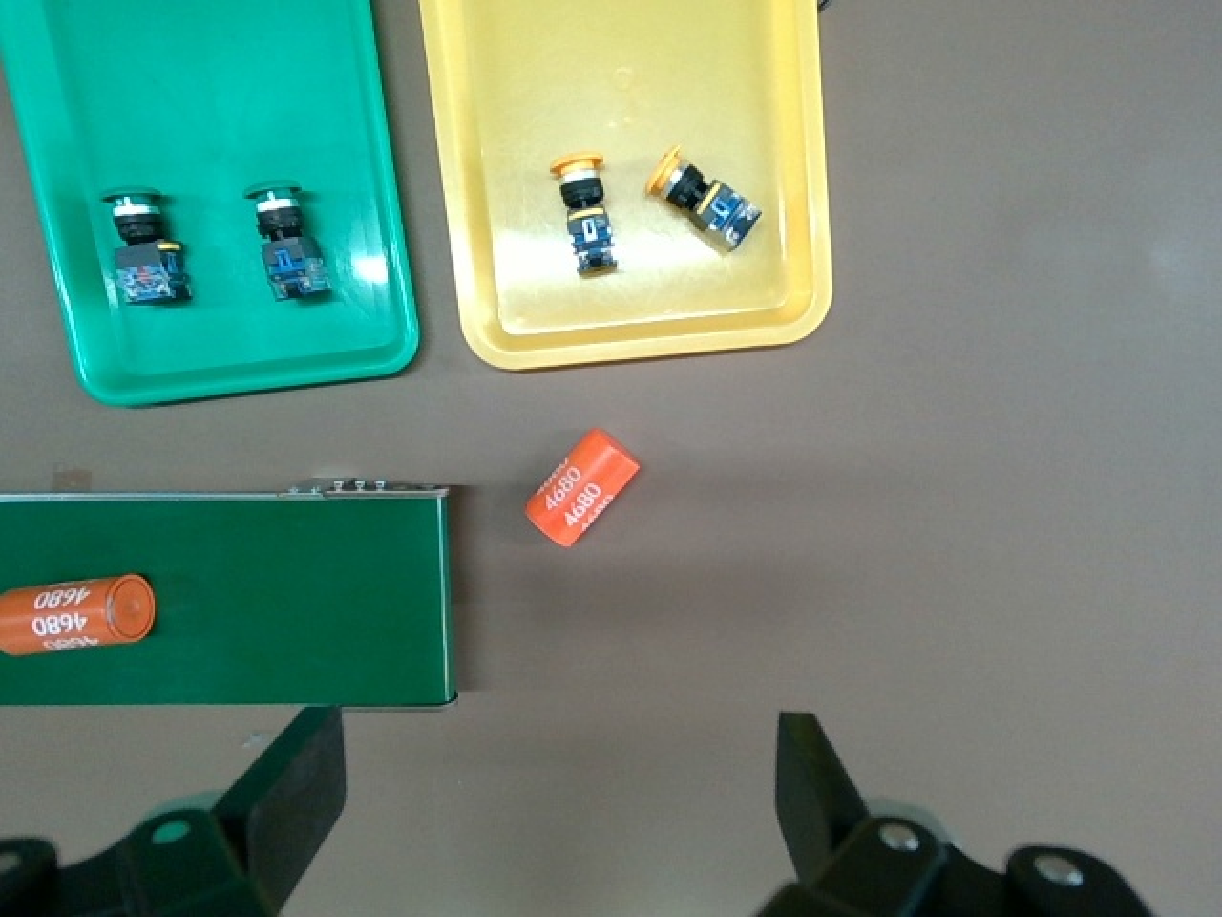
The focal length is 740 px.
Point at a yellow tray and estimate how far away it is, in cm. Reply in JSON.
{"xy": [611, 79], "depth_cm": 52.2}
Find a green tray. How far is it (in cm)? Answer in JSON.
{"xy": [193, 79], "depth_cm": 52.2}
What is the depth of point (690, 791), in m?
0.606
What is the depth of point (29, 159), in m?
0.511
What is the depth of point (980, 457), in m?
0.564
